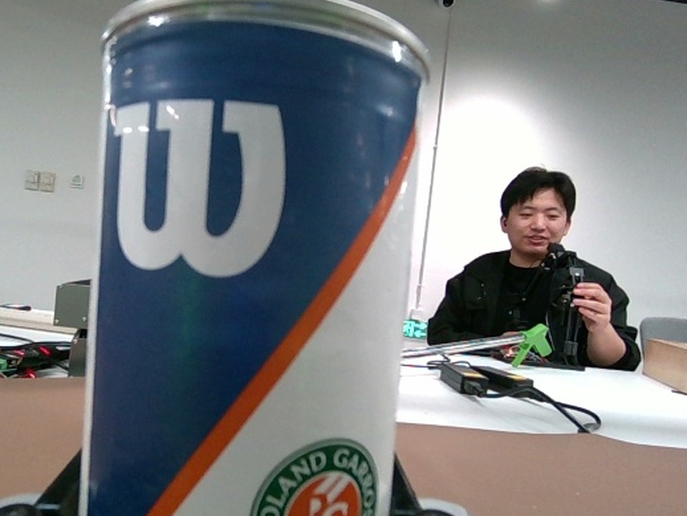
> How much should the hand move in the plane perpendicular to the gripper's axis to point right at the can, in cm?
right: 0.7 centimetres and up: 6.9 centimetres
